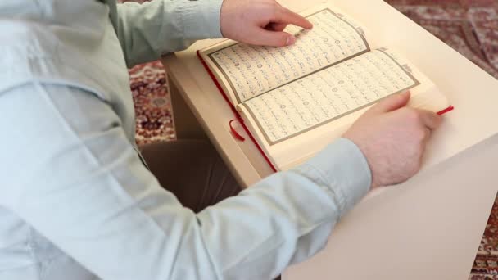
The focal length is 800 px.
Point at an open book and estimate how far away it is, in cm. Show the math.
Location: (314, 85)
Edges: (223, 92), (424, 75)
Span in pixels = √((424 - 223)² + (92 - 75)²) = 202 px
Actual span ≈ 26.6 cm
Distance from the camera = focal length · actual span / span in pixels = 800 · 26.6 / 202 = 105.3 cm
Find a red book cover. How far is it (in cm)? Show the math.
Location: (241, 119)
Edges: (228, 105), (452, 110)
Span in pixels = √((452 - 228)² + (110 - 105)²) = 224 px
Actual span ≈ 29.5 cm
Distance from the camera = focal length · actual span / span in pixels = 800 · 29.5 / 224 = 105.4 cm
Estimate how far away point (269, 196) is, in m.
0.902
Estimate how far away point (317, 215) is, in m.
0.904
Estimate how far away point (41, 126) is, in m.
0.788
